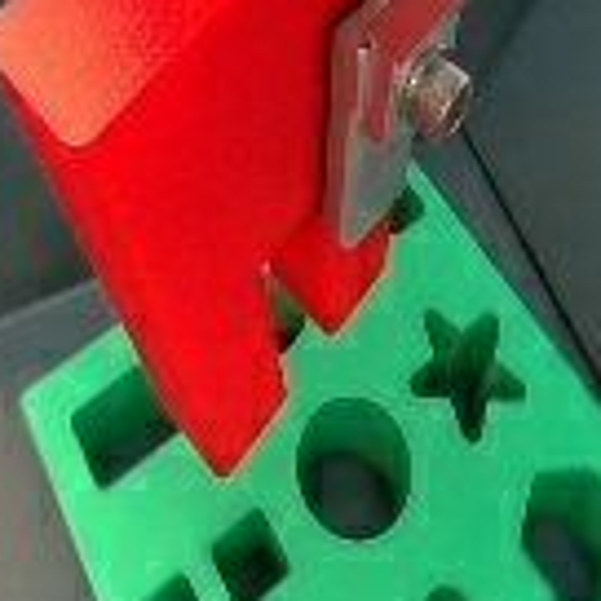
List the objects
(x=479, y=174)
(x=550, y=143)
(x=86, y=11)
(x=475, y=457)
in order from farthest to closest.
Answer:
(x=479, y=174) → (x=550, y=143) → (x=475, y=457) → (x=86, y=11)

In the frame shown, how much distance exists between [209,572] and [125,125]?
0.23 m

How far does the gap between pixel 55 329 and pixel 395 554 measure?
0.22 meters

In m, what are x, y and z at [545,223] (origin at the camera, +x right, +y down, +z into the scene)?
(0.149, -0.035, 0.423)

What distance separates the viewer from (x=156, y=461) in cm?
31.4

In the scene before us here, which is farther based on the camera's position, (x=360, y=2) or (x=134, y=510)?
(x=134, y=510)

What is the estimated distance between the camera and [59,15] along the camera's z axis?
104 millimetres

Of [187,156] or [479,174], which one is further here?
[479,174]

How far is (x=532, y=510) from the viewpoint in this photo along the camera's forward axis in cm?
35.4

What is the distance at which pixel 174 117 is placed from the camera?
0.10m

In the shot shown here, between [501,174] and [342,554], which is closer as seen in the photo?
[342,554]

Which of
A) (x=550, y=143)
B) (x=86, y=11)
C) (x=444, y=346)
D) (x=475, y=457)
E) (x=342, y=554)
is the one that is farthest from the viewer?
(x=550, y=143)

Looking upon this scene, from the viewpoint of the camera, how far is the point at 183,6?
101 mm

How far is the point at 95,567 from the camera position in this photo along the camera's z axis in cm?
29.5

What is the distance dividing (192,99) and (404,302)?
26.0cm

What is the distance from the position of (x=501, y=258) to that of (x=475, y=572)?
0.17 metres

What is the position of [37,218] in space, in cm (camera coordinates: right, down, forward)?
(-14.5, -3.4, 37.5)

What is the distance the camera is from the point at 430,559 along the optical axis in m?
0.30

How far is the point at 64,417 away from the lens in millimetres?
321

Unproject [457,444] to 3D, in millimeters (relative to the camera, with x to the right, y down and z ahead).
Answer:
(73, 50, 325)

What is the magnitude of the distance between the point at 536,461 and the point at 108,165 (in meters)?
0.27

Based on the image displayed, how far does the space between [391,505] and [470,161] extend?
0.621 feet

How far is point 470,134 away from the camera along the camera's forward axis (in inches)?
18.14
